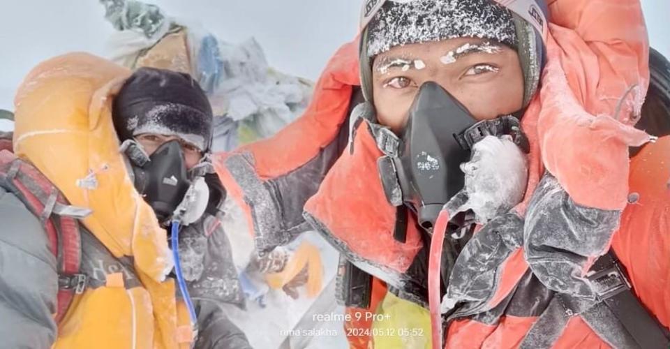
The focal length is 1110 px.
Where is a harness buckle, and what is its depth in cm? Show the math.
Pixel: (608, 282)
Opposite edges: (591, 287), (627, 278)
Size in the image = √((627 - 591)² + (287 - 278)²) = 37 px
Real size ≈ 4.1 cm
Depth = focal length × real size / size in the image = 1110 × 4.1 / 37 = 123.0 cm
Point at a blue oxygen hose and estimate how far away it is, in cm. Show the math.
Pixel: (179, 270)
Opposite edges: (173, 221), (191, 323)
Size in the image = √((191 - 173)² + (323 - 221)²) = 104 px
Real size ≈ 14.2 cm
Depth = focal length × real size / size in the image = 1110 × 14.2 / 104 = 151.6 cm
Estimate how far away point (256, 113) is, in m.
1.553
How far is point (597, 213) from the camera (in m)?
1.131
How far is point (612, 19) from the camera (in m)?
1.265
